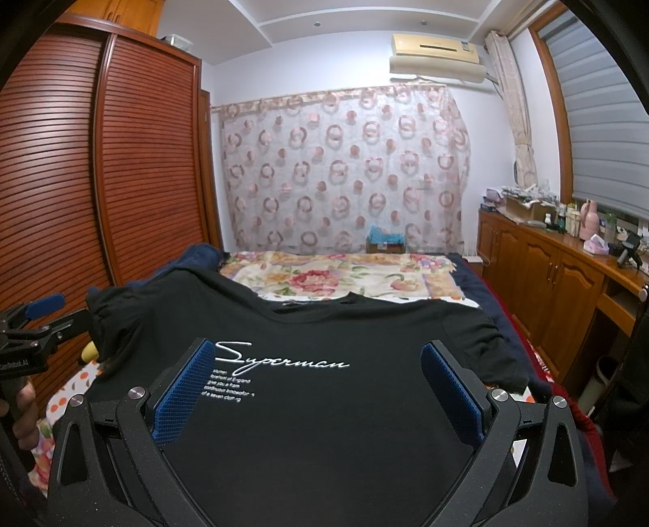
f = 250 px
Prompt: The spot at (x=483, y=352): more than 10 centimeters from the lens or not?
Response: yes

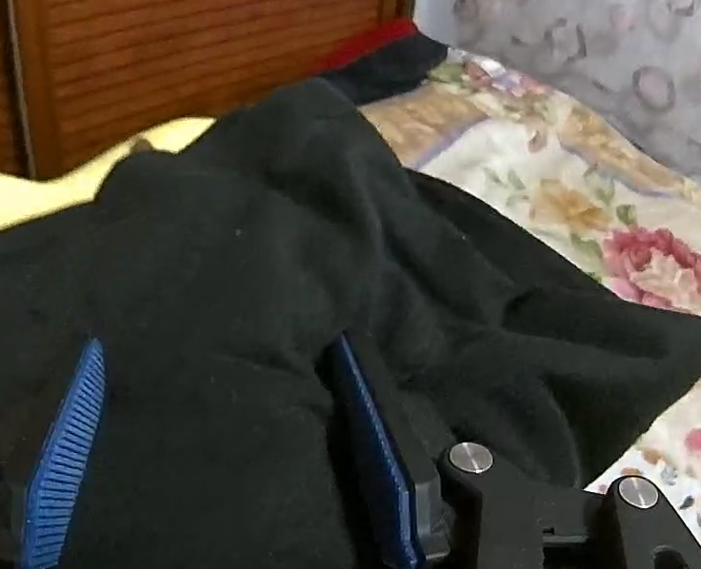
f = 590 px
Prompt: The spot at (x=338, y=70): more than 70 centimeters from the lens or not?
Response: yes

